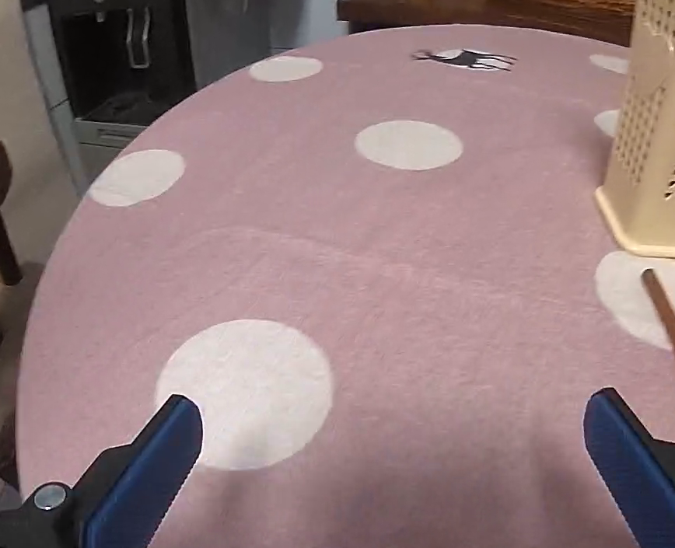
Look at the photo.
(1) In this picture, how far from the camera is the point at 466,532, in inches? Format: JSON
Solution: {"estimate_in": 5}
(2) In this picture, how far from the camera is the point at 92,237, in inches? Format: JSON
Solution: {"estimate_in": 10}
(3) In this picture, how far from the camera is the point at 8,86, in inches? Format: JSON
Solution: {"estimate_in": 25}
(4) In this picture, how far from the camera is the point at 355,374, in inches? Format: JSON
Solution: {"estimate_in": 7}
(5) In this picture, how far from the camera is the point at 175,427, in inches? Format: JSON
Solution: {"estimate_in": 4}
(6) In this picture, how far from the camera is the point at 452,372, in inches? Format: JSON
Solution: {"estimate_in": 7}
